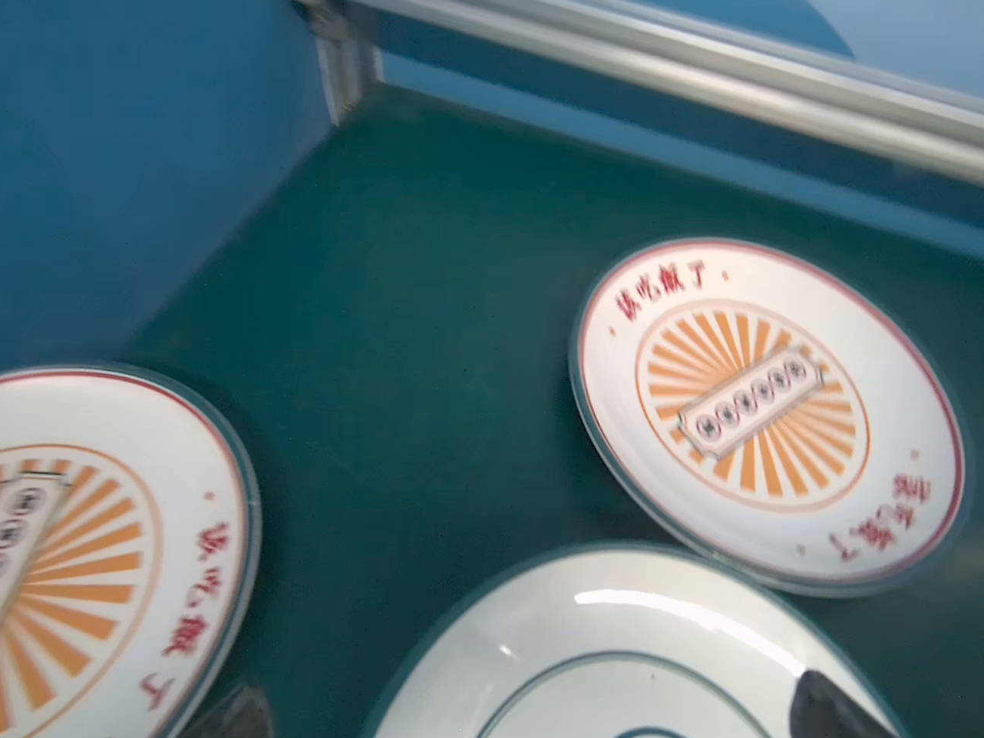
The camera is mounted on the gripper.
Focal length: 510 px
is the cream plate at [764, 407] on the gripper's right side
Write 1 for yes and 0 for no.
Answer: 1
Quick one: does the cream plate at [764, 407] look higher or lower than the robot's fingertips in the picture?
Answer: Higher.
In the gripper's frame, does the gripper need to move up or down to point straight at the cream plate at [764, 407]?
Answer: Down.
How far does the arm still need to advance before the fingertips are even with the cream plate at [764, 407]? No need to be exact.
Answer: 0.18 m.
